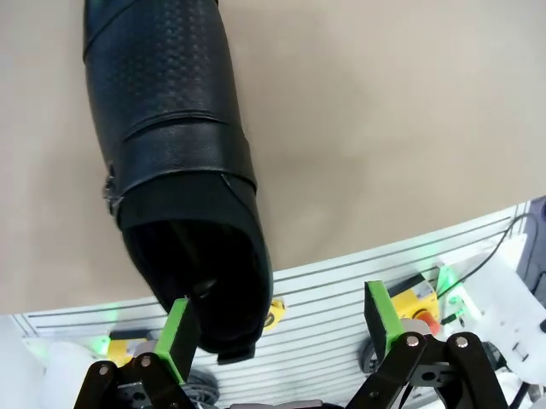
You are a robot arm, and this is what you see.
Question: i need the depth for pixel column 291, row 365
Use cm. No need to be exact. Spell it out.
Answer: Fifty-eight centimetres

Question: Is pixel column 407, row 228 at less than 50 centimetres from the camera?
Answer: Yes

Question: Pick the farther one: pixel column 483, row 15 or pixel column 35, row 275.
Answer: Pixel column 35, row 275

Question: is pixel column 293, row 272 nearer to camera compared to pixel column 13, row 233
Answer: No

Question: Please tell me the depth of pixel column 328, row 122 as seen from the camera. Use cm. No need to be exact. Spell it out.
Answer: Twenty-one centimetres

